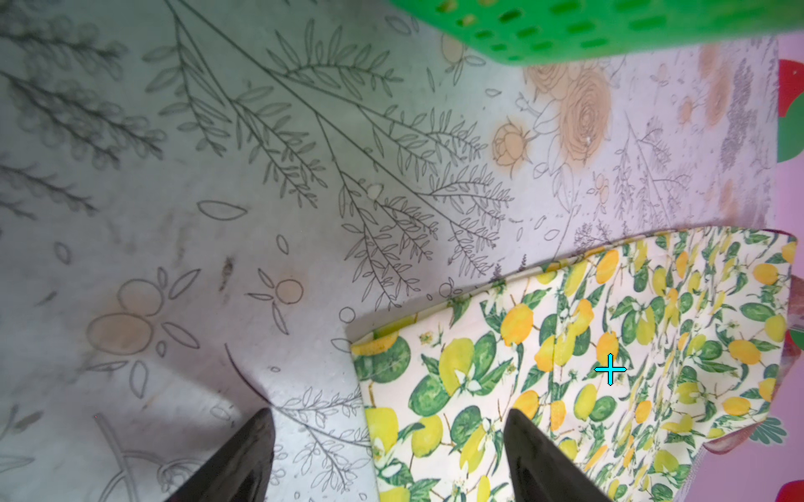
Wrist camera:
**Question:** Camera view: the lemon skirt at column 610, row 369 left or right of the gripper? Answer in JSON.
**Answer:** {"answer": "right"}

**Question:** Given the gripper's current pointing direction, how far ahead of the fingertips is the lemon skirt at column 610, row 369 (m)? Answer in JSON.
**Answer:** {"answer_m": 0.092}

